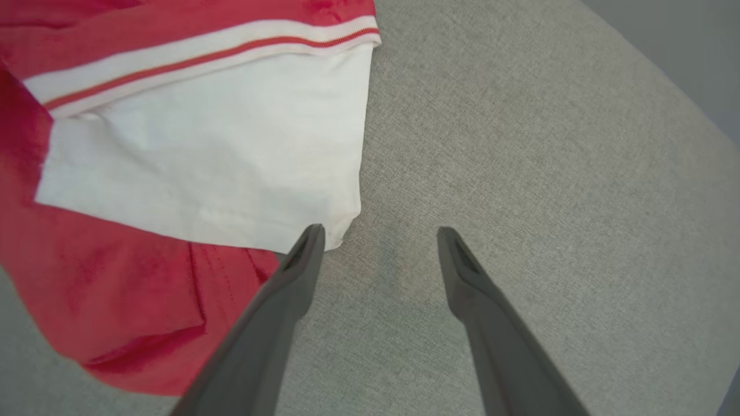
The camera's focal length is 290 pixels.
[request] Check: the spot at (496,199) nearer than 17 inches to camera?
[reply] Yes.
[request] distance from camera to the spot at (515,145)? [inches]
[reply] Approx. 7.2 inches.
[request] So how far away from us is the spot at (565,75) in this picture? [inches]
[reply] Approx. 7.6 inches.
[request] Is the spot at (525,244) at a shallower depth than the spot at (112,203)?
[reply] No.
